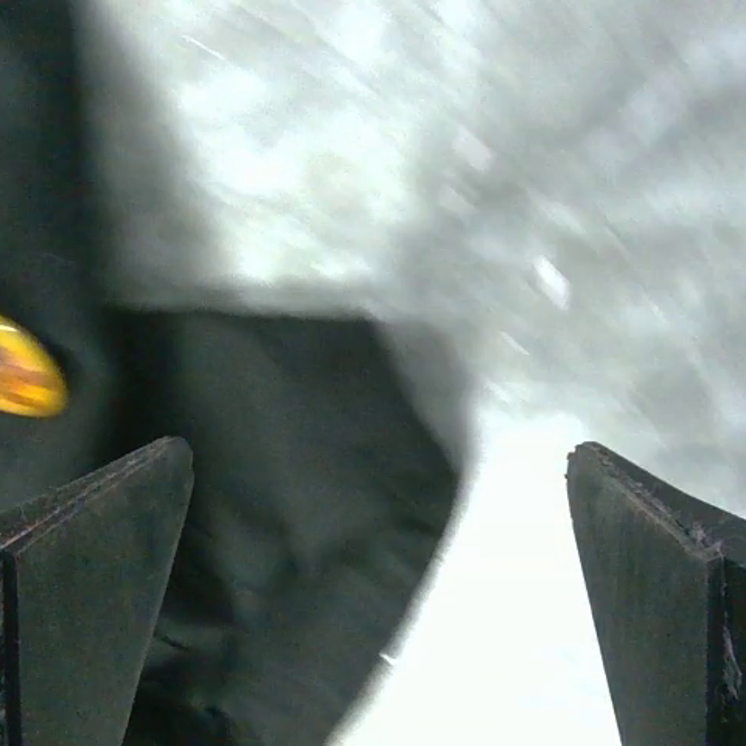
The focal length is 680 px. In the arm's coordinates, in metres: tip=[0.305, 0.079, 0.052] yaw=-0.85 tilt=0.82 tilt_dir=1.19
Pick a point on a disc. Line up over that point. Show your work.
Disc: pixel (6, 379)
Going straight down, the gripper lands at: (446, 418)
Gap right in the picture ~ -0.110 m
Gap up in the picture ~ 0.010 m
Picture right, in the arm's axes = (cos(yaw), sin(yaw)) = (cos(-0.85), sin(-0.85)) = (0.660, -0.751)
Picture up, in the arm's axes = (-sin(yaw), cos(yaw)) = (0.751, 0.660)
Move = gap right * picture right + gap up * picture up = -0.110 * (0.660, -0.751) + 0.010 * (0.751, 0.660) = (-0.065, 0.089) m
Goal = tip + move = (0.305, 0.079) + (-0.065, 0.089) = (0.240, 0.168) m
Distance to move = sqrt((-0.065)**2 + 0.089**2) = 0.110 m
Lined up to begin with (within 0.02 m)? 0.110 >= 0.02, so no
